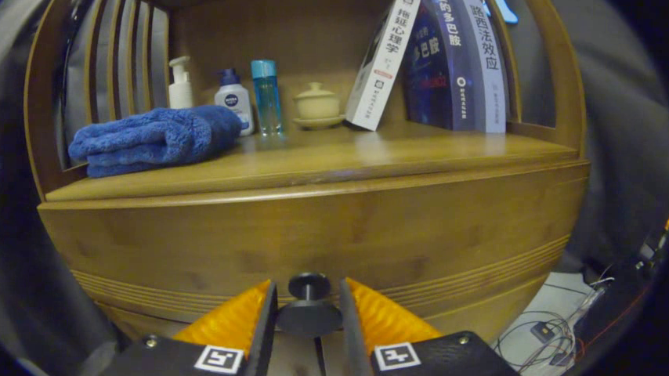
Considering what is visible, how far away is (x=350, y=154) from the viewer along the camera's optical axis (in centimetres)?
18.5

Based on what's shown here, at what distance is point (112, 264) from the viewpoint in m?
0.136

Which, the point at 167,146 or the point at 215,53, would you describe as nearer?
the point at 167,146

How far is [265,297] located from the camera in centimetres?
11.7

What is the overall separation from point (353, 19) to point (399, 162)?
17.75 inches

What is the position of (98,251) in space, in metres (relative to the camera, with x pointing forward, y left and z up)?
(0.134, 0.188, -0.061)

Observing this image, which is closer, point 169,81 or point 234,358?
point 234,358

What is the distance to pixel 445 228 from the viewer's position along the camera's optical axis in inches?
6.03

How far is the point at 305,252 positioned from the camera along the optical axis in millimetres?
145

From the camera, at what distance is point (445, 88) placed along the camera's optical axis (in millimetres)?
290

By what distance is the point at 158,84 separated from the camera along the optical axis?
36.0 centimetres

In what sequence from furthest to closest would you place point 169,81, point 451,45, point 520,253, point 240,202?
point 169,81 → point 451,45 → point 520,253 → point 240,202

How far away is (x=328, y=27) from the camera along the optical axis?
41.3 cm

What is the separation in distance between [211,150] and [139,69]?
0.289 m

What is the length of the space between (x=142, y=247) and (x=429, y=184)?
193 millimetres

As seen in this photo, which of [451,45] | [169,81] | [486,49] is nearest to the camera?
[486,49]

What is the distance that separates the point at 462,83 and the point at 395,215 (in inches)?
9.75

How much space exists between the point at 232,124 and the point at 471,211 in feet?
0.869

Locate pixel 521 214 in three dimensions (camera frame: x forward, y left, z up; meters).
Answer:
(0.161, -0.148, -0.024)

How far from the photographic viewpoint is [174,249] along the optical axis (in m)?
0.137

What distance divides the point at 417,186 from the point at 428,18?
31.0cm

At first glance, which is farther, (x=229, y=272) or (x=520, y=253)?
(x=520, y=253)

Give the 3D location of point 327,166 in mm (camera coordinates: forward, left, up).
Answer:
(154, 4, 15)
